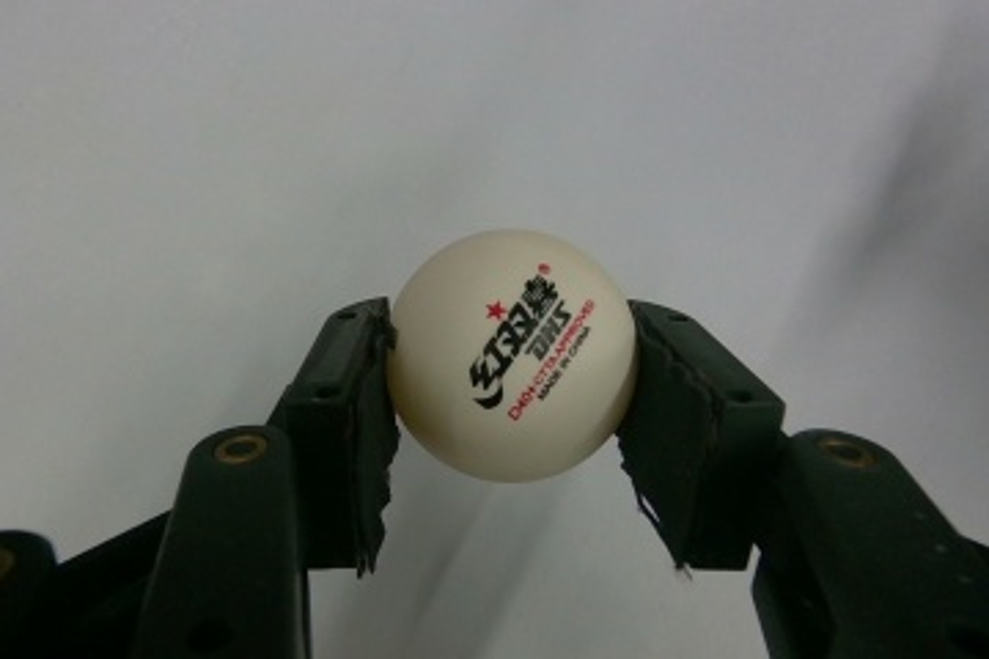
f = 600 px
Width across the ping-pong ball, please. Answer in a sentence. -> It measures about 3.3 cm.
